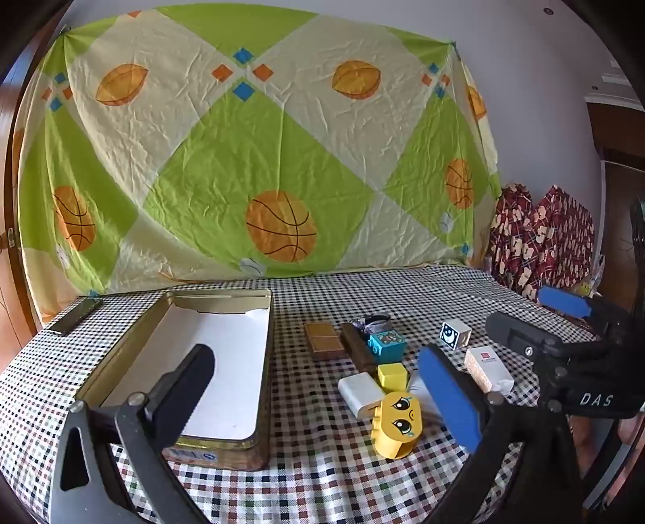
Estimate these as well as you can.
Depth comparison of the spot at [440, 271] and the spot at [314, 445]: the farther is the spot at [440, 271].
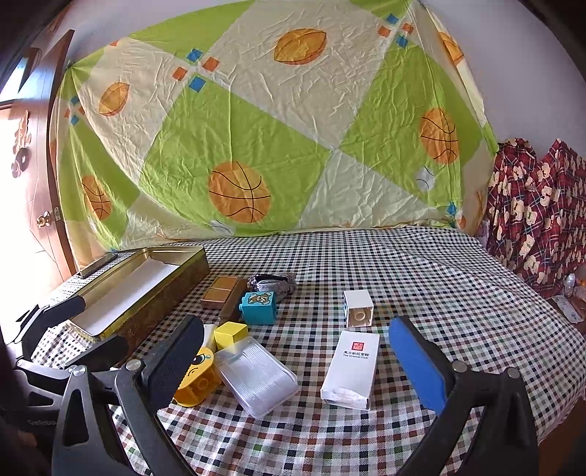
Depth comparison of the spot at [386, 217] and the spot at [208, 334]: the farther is the spot at [386, 217].
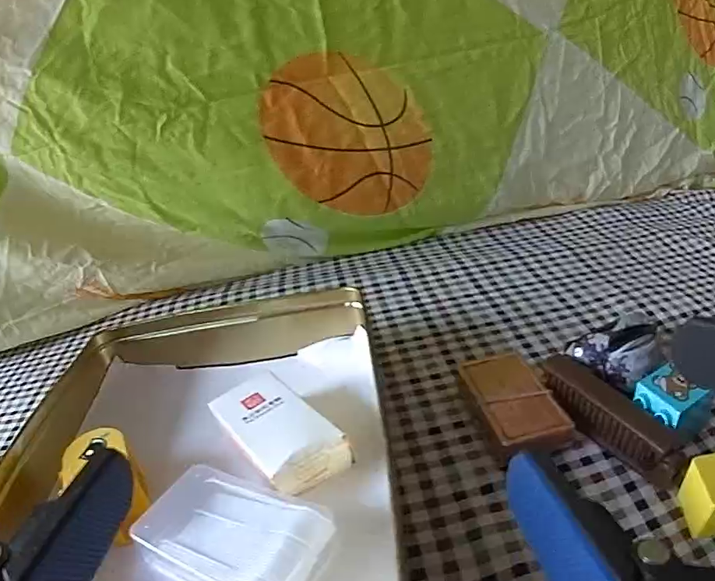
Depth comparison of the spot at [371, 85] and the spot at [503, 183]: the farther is the spot at [503, 183].
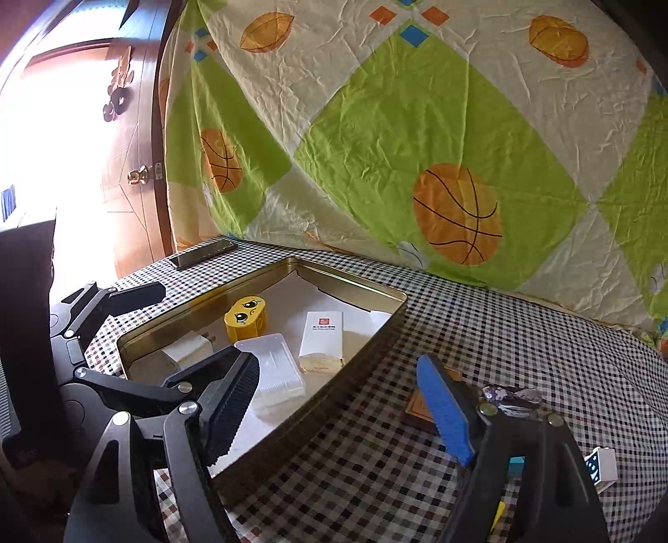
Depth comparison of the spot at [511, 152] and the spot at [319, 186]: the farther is the spot at [319, 186].
